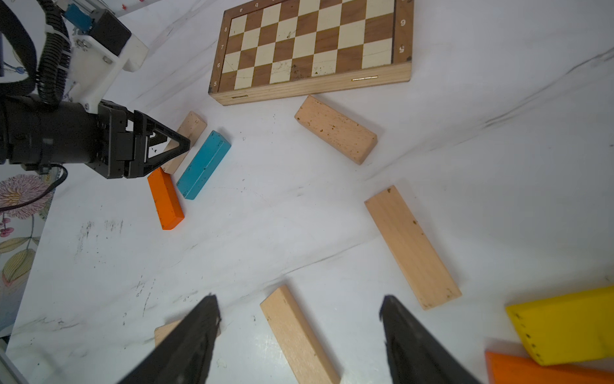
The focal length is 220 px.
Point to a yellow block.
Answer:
(565, 323)

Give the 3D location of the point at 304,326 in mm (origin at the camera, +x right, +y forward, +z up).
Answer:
(-3, 207, -116)

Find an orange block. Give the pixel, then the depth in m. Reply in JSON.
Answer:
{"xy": [548, 371], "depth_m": 0.147}

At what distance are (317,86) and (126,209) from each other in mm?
354

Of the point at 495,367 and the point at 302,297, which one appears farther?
the point at 302,297

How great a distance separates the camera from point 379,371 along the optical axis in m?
0.19

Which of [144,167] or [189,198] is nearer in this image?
[144,167]

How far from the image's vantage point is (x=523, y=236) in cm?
17.1

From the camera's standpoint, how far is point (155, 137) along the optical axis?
0.25 metres

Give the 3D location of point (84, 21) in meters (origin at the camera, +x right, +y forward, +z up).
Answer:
(-0.199, 0.182, 0.142)

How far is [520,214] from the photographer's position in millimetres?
174

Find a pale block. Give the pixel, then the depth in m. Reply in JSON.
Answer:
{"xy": [296, 337], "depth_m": 0.204}

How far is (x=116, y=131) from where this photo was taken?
0.20 m

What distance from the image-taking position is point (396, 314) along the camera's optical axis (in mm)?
84

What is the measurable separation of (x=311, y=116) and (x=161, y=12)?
1.402 feet

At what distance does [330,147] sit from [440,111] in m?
0.10

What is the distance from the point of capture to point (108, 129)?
0.647 feet

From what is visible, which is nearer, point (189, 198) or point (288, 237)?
point (288, 237)

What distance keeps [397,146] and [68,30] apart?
31.1cm

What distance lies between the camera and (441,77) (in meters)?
0.21
